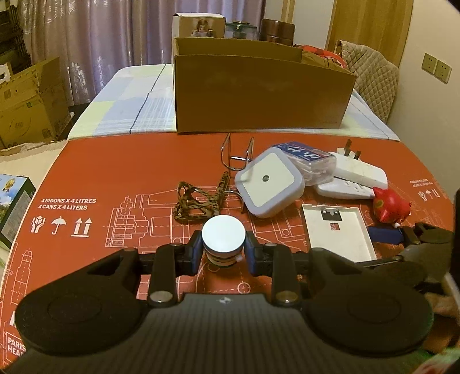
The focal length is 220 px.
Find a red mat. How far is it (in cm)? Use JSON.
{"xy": [114, 172], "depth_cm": 26.4}
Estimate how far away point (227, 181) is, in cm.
24.9
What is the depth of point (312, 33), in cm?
70.7
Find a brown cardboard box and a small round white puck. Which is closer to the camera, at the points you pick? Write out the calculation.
Brown cardboard box: at (258, 92), depth ~ 31.3 cm
Small round white puck: at (223, 238), depth ~ 13.8 cm
Comparison: 13.8 < 31.3
Closer: small round white puck
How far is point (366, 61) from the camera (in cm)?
64.0
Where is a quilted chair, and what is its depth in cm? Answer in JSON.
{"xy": [371, 83], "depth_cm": 70.6}
